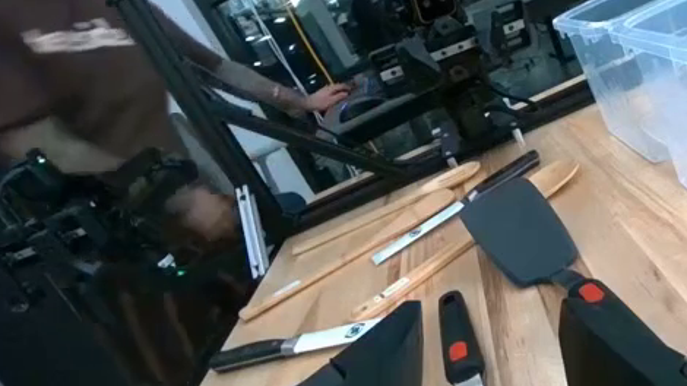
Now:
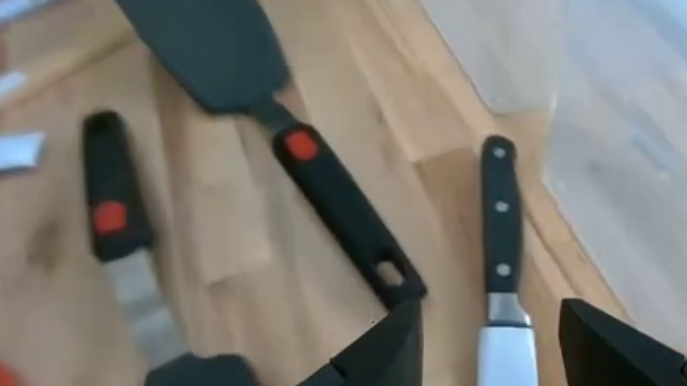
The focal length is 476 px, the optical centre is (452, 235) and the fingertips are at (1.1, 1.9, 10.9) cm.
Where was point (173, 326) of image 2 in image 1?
out of view
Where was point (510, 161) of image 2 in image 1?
out of view
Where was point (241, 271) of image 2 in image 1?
out of view
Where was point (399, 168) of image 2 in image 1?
[681, 312]
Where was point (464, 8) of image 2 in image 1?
out of view
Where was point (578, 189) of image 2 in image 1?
out of view
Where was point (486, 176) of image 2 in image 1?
out of view
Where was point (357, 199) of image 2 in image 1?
[643, 332]
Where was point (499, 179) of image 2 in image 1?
out of view
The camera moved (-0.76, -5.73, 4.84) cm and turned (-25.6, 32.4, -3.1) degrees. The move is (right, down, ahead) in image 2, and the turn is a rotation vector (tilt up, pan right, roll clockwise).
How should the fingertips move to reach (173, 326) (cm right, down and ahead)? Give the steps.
Match in image 1: out of view, so can't triangulate
Estimated depth: about 22.3 cm
Right of the camera: about -13.3 cm
Down from the camera: about 4.3 cm
From the fingertips = (right, down, depth) - fingertips = (-13.3, 4.3, 22.3) - (1.1, 1.9, 10.9) = (-14.4, 2.4, 11.4) cm
Between the fingers? no
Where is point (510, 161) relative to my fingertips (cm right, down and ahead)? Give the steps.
Match in image 1: out of view, so can't triangulate
Estimated depth: about 26.7 cm
Right of the camera = (x - centre x) * depth / focal length = (510 - 452) * 26.7 / 476 = 3.3 cm
Down from the camera = (y - centre y) * depth / focal length = (161 - 235) * 26.7 / 476 = -4.2 cm
From the fingertips = (right, down, depth) - fingertips = (3.3, -4.2, 26.7) - (1.1, 1.9, 10.9) = (2.2, -6.1, 15.8) cm
Between the fingers? no
